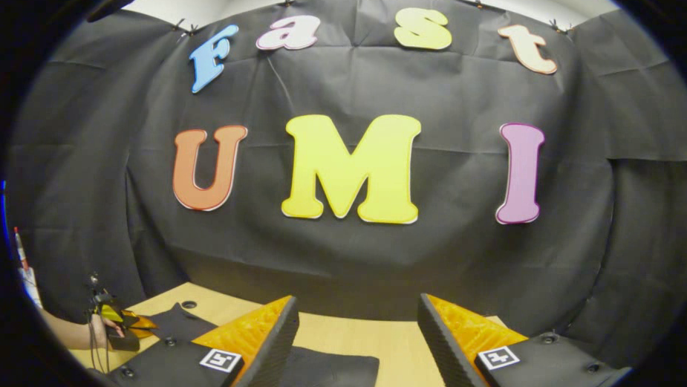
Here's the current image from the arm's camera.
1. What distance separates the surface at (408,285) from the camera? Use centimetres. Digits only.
58.4
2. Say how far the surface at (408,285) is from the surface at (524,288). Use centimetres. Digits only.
41.3
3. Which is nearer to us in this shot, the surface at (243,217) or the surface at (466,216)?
surface at (466,216)
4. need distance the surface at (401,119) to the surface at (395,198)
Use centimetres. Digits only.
23.6
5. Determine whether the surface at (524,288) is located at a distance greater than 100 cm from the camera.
No
